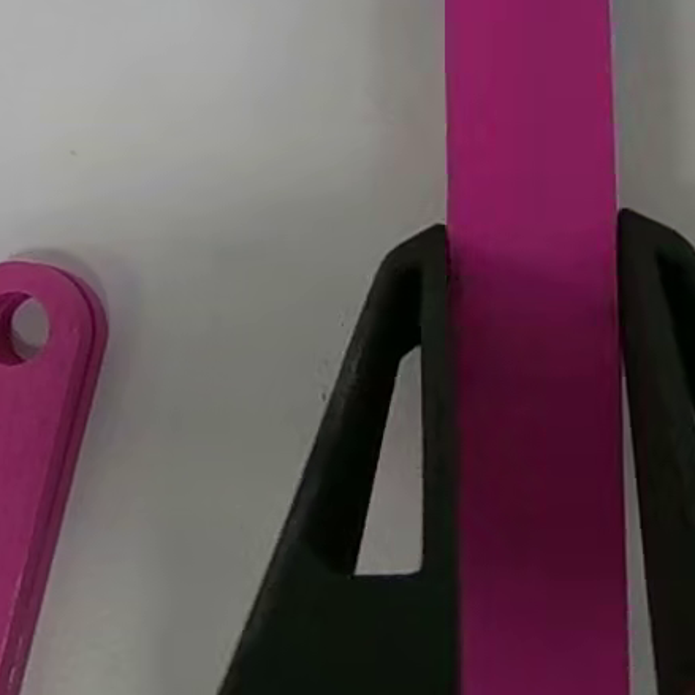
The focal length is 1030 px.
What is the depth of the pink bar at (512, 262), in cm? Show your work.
Actual size ~ 1.9 cm
Edge pixels: (450, 265), (616, 258)
Size in pixels = sqrt((616 - 450)**2 + (265 - 258)**2) = 166 px
Depth = focal length * actual size / size in pixels = 1030 * 1.9 / 166 = 11.8 cm
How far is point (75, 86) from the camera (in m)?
0.14
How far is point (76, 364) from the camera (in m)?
0.13
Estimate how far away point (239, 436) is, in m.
0.13
